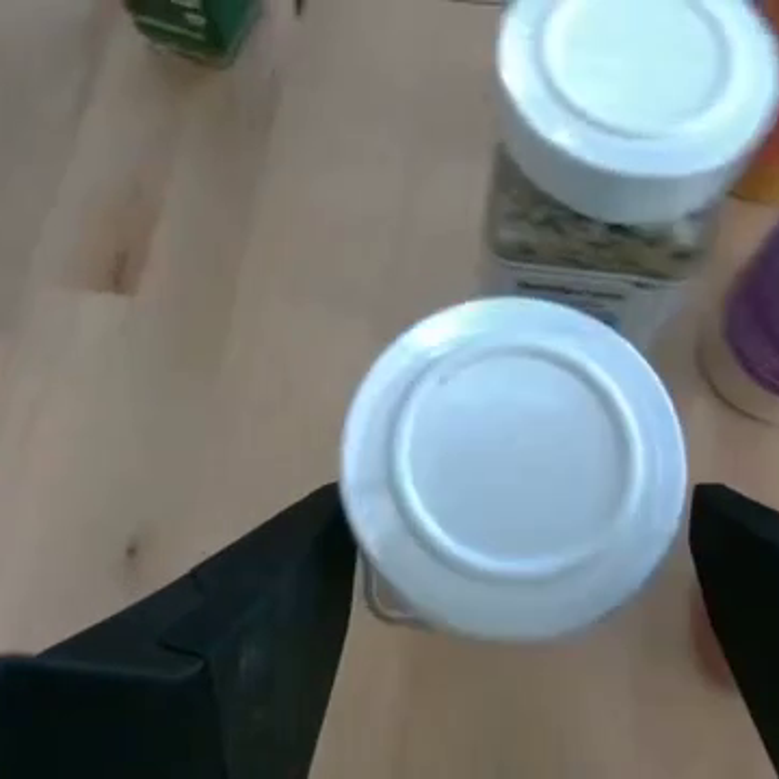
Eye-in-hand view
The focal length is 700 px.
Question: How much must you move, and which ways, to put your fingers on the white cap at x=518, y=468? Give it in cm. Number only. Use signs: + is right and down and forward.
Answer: (-0.3, -1.7, -1.9)

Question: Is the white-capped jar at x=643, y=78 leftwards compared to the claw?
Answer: No

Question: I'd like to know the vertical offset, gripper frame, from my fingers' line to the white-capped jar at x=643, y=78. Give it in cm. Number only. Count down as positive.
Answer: -6.3

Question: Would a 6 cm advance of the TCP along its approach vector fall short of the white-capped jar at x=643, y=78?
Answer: No

